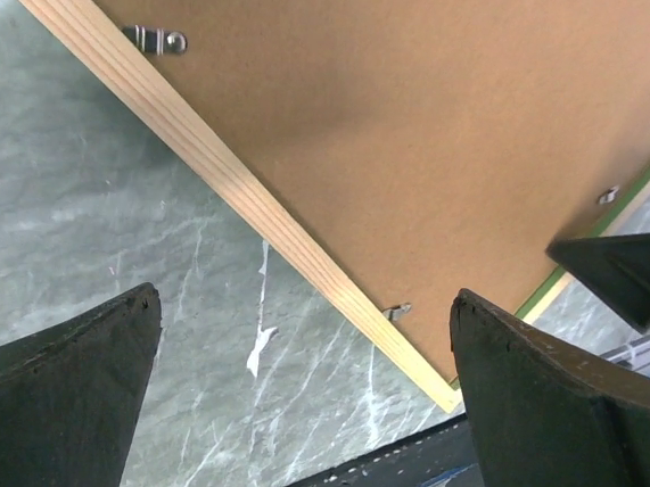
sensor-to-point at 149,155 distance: 18.9 cm
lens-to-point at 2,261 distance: 17.8 cm
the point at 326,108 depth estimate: 20.5 cm
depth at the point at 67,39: 15.1 cm
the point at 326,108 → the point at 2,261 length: 13.7 cm
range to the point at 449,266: 29.5 cm
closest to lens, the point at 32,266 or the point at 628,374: the point at 628,374
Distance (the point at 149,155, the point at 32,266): 6.1 cm
